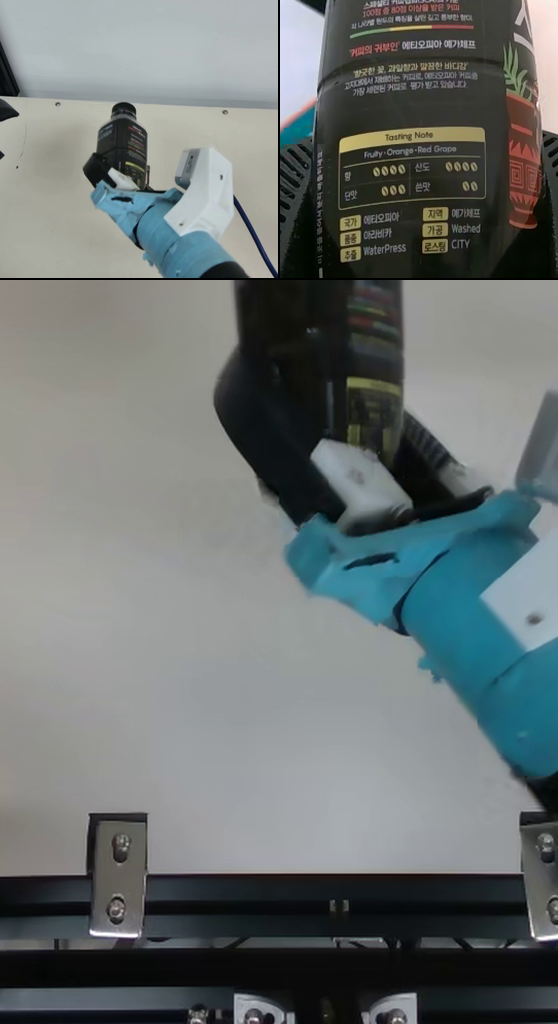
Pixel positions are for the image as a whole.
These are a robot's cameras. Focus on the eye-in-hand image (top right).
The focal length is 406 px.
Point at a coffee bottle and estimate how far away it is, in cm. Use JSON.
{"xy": [429, 123], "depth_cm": 8.8}
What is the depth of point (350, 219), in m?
0.09
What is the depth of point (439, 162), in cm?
8.6
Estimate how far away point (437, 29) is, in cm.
9.4
